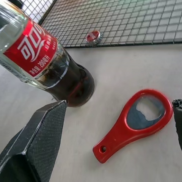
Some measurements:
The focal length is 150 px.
distance camera the loose cap at (93, 36)
I need it in inches. Just the number.
Answer:
9.4
From this photo, how wide is the loose cap at (93, 36), in inches? Just the number.
Answer:
1.0
